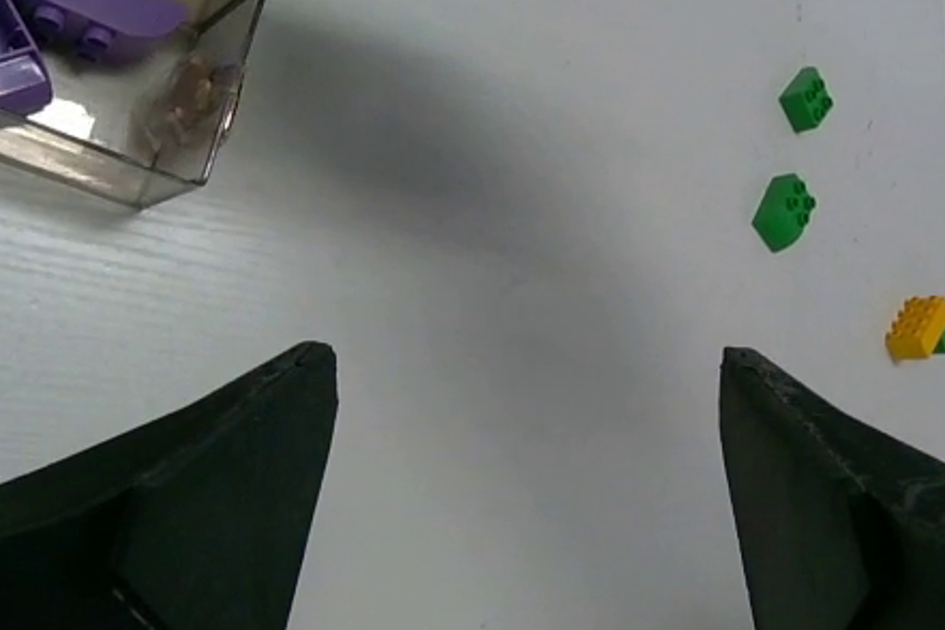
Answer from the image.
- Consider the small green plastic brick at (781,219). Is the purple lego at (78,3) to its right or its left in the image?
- left
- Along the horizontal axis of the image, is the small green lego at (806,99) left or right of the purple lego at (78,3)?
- right
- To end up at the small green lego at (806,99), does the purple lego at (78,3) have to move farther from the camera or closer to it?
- farther
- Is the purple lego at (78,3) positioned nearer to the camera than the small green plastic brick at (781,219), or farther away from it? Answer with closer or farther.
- closer
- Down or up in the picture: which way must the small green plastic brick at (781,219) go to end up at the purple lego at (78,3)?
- up
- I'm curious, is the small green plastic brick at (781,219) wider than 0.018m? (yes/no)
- yes
